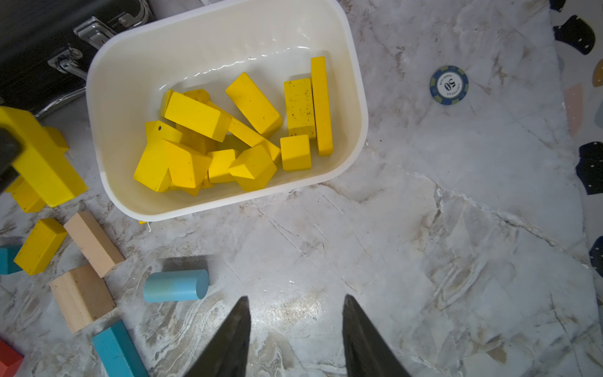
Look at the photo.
**If the photo were flipped upside down, which of the blue cylinder at <172, 286> or the small yellow block at <243, 92> would end up nearer the top edge?
A: the blue cylinder B: the small yellow block**
A

**If someone viewed this photo upside down, would the yellow cube at <252, 169> look higher than the small yellow block at <243, 92> to them?
A: no B: yes**
B

**Does the blue cylinder at <172, 286> come before or after the image centre in a right-to-left scan?
A: after B: before**
A

